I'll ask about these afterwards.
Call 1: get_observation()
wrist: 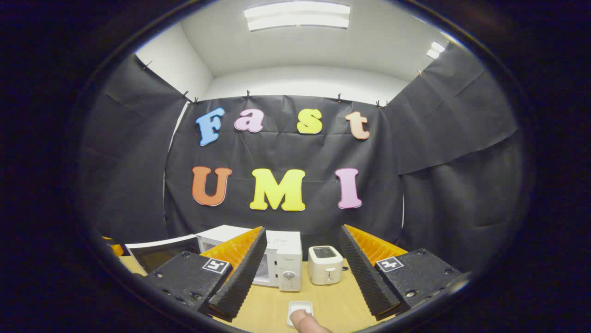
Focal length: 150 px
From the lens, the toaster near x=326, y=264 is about 46 cm away.
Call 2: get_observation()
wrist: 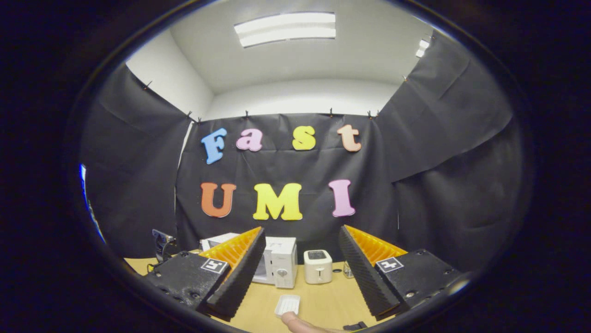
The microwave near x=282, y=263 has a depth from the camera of 48 cm.
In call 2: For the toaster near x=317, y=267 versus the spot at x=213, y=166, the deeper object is the spot at x=213, y=166.
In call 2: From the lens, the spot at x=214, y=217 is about 95 cm away.
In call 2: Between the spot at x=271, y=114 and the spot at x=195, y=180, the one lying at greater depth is the spot at x=271, y=114.
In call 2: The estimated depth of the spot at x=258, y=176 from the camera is 113 cm.
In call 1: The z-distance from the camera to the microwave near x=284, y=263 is 39 cm.
